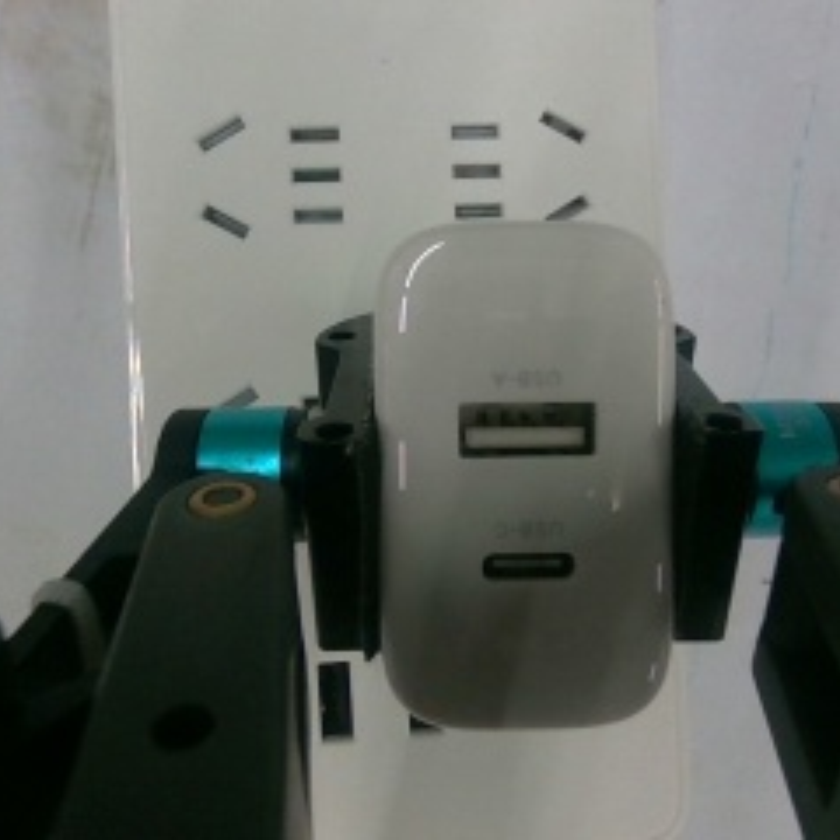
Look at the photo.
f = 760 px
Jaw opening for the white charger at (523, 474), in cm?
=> About 3.3 cm across.
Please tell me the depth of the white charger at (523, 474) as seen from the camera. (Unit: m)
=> Approximately 0.087 m.
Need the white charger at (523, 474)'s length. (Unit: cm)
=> 6.0 cm end to end.
